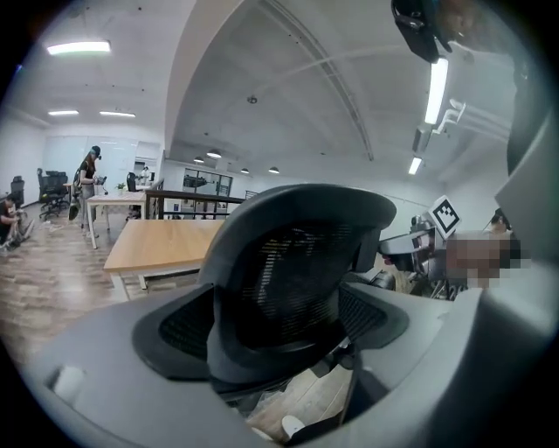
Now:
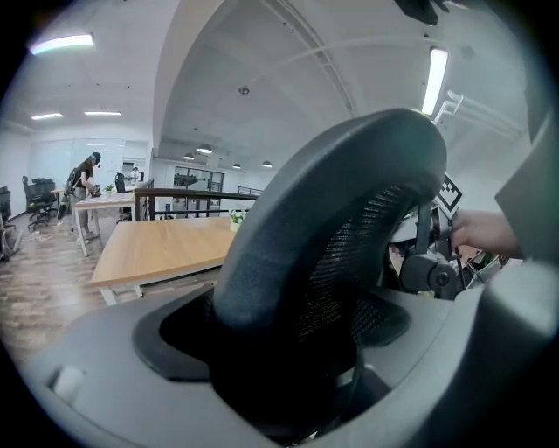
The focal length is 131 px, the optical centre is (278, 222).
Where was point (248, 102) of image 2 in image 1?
[256, 111]
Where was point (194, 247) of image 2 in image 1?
[196, 245]
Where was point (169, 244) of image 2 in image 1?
[174, 242]
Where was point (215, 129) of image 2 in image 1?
[225, 134]
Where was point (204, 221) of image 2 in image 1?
[209, 223]
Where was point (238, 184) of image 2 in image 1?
[246, 188]
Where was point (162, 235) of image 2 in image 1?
[169, 233]
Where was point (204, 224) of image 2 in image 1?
[209, 226]
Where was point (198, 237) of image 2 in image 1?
[201, 237]
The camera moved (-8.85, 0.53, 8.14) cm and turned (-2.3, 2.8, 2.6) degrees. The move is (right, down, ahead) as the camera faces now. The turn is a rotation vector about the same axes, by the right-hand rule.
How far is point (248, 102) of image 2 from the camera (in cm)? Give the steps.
In image 1: (256, 111)
Lens distortion: too large to triangulate
Depth ≈ 287.1 cm
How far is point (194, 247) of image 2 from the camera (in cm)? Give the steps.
In image 1: (196, 245)
Lens distortion: too large to triangulate
Depth ≈ 69.2 cm
